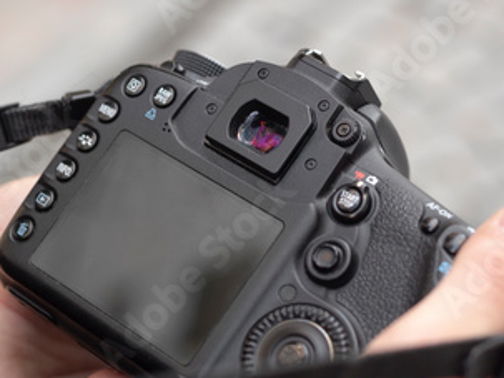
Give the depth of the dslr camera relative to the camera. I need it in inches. approx. 18.0 in
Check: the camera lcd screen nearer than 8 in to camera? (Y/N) N
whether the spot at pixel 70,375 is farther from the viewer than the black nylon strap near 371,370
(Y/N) Y
